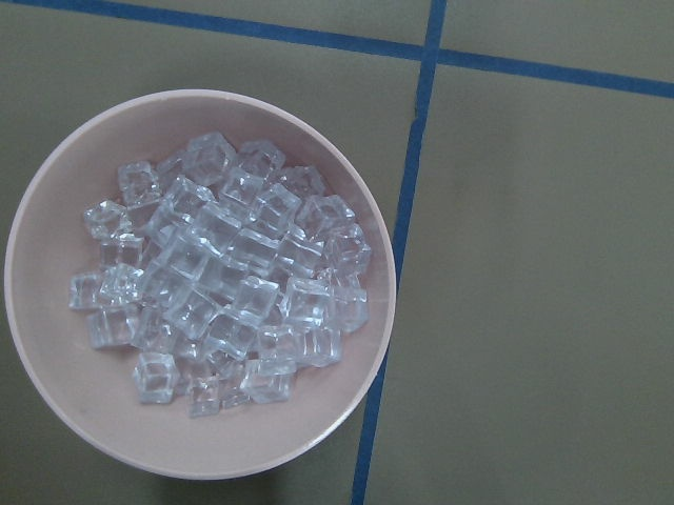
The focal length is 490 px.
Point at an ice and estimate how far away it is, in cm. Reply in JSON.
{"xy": [155, 372], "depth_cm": 30.0}
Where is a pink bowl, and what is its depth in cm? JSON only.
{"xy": [85, 383], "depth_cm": 28.0}
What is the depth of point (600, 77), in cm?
32.7
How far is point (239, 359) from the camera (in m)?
0.294
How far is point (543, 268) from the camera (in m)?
0.339
